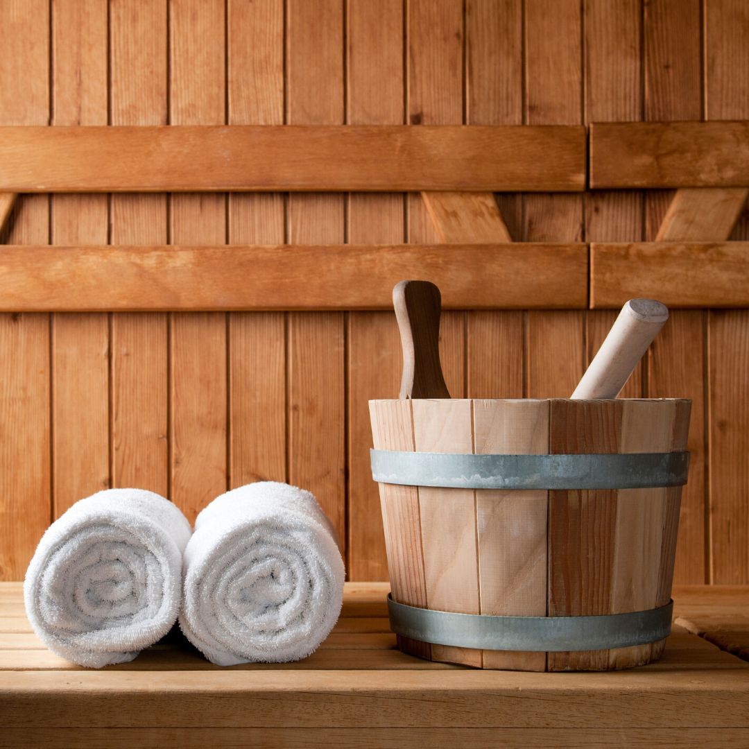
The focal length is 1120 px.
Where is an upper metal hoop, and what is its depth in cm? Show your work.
Position in the image: (531, 470)
Edges: (372, 468), (689, 470)
Size in the image = √((689 - 372)² + (470 - 468)²) = 317 px
Real size ≈ 25.6 cm
Depth = focal length · real size / size in the image = 1120 · 25.6 / 317 = 90.4 cm
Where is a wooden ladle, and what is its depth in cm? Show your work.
Position in the image: (419, 338)
Edges: (415, 281), (425, 396)
Size in the image = √((425 - 415)² + (396 - 281)²) = 115 px
Real size ≈ 10.8 cm
Depth = focal length · real size / size in the image = 1120 · 10.8 / 115 = 105.2 cm
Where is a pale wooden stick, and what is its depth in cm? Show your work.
Position in the image: (621, 349)
Edges: (586, 399), (655, 301)
Size in the image = √((655 - 586)² + (399 - 301)²) = 120 px
Real size ≈ 10.3 cm
Depth = focal length · real size / size in the image = 1120 · 10.3 / 120 = 96.1 cm
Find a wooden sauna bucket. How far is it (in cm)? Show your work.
Position in the image: (531, 527)
Edges: (383, 518), (675, 539)
Size in the image = √((675 - 383)² + (539 - 518)²) = 293 px
Real size ≈ 23.8 cm
Depth = focal length · real size / size in the image = 1120 · 23.8 / 293 = 91.0 cm
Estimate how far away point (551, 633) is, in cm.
90.7
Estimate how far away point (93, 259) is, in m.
1.280
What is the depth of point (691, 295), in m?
1.275
